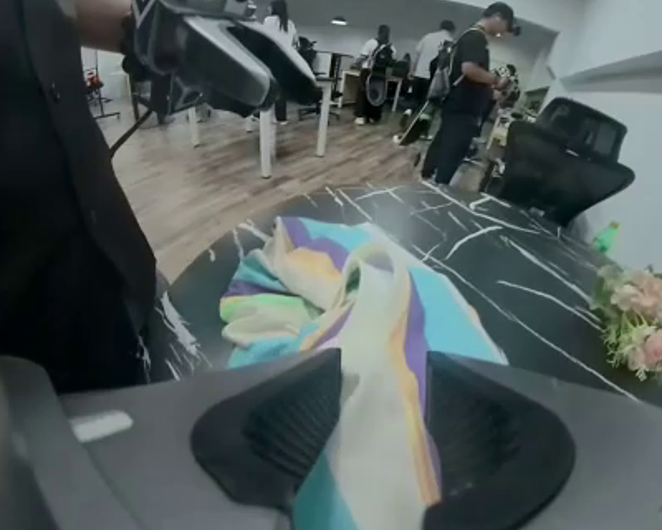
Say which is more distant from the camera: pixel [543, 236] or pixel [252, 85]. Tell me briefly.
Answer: Between pixel [543, 236] and pixel [252, 85], the greater distance from the camera belongs to pixel [543, 236].
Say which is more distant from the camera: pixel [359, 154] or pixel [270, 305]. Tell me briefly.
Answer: Between pixel [359, 154] and pixel [270, 305], the greater distance from the camera belongs to pixel [359, 154].
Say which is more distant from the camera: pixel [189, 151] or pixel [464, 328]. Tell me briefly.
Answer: Between pixel [189, 151] and pixel [464, 328], the greater distance from the camera belongs to pixel [189, 151].
